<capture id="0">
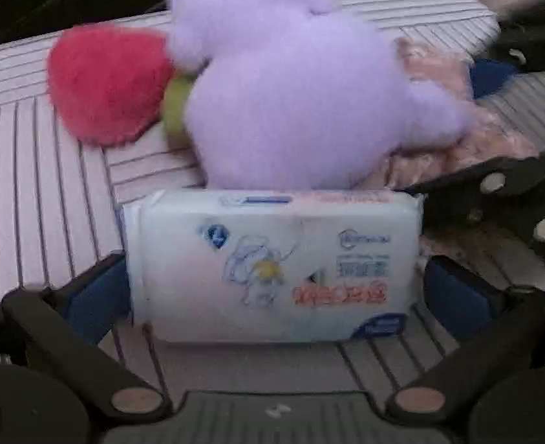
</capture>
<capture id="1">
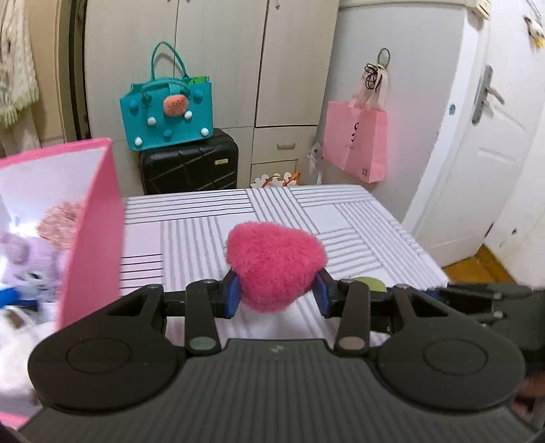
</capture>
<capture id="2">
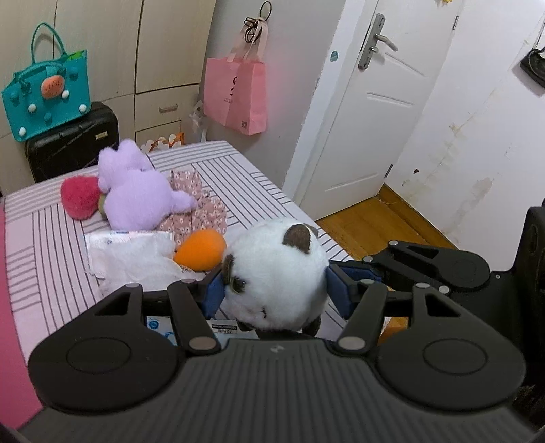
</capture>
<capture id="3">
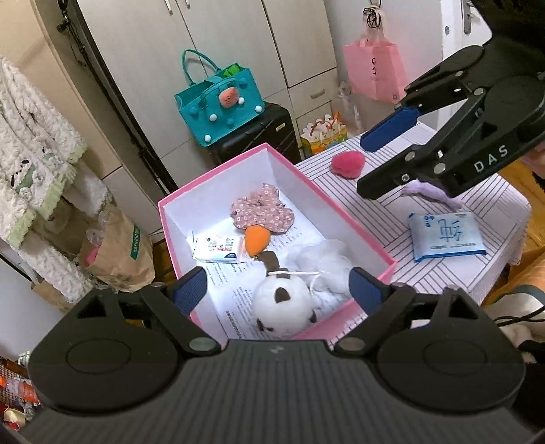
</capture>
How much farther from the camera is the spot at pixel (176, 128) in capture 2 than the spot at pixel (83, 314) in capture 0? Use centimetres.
106.6 centimeters.

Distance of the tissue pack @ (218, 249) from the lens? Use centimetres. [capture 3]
Approximately 39.8 centimeters.

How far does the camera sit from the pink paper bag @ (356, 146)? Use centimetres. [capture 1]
Approximately 89.5 centimeters.

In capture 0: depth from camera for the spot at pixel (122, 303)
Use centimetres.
Approximately 12.7 centimeters.

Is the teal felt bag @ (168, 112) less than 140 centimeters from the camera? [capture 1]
Yes.

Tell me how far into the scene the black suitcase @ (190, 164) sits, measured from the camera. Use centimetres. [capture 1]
Approximately 80.9 centimeters.

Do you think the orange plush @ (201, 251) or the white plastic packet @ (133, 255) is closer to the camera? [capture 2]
The white plastic packet.

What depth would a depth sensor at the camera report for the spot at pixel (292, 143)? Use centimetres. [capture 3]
Approximately 108.2 centimeters.

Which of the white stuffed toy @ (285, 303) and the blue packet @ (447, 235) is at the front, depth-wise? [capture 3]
The white stuffed toy.

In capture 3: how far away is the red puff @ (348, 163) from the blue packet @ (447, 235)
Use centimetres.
Approximately 21.8 centimeters.

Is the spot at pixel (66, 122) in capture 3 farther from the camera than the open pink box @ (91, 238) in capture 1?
Yes.

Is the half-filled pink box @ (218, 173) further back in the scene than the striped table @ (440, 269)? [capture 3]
Yes.

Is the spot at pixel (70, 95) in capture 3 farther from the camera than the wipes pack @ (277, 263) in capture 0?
Yes.

